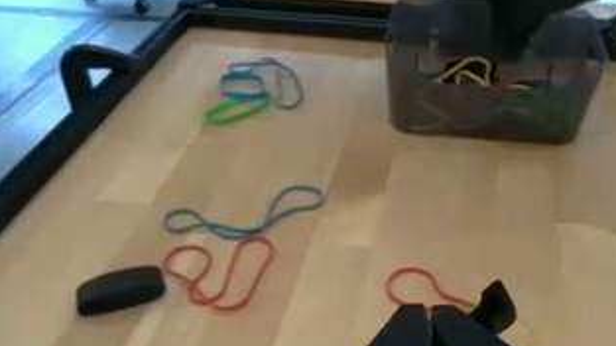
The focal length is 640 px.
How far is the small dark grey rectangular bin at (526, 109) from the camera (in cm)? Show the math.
Physical span ≈ 18.4 cm
Opposite edges: (387, 62), (599, 79)
Span in pixels = √((599 − 387)² + (79 − 62)²) = 213 px
Distance = focal length × physical span / span in pixels = 640 × 18.4 / 213 = 55.3 cm
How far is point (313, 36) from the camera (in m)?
0.767
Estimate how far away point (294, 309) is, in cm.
43.4
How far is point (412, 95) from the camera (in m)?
0.577
